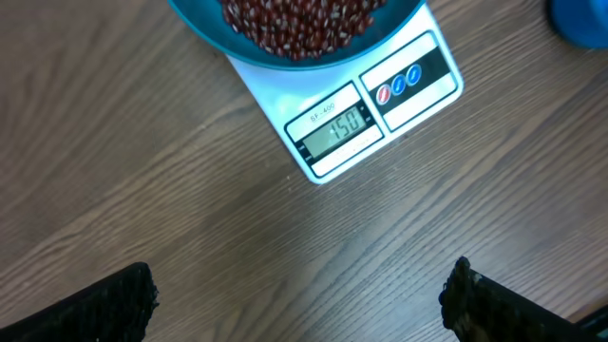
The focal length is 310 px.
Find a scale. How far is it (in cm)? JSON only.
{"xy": [340, 108], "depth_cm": 25.4}
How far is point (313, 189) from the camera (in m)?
0.286
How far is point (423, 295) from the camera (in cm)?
30.4
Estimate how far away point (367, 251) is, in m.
0.296
